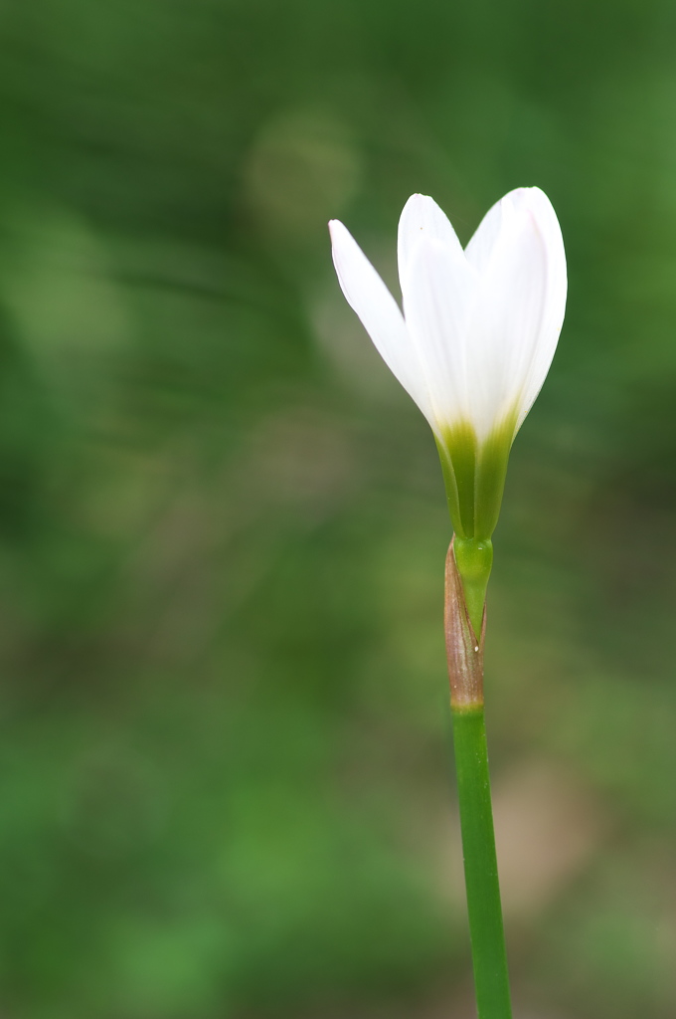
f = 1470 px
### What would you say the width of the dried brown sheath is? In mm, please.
About 4 mm

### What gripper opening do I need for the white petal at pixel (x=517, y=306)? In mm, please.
About 10 mm

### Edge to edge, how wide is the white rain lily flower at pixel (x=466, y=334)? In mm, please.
About 22 mm

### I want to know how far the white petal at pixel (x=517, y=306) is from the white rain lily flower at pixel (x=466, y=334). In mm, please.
About 7 mm

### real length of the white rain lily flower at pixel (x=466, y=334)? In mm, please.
About 43 mm

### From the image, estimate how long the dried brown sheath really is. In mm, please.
About 19 mm

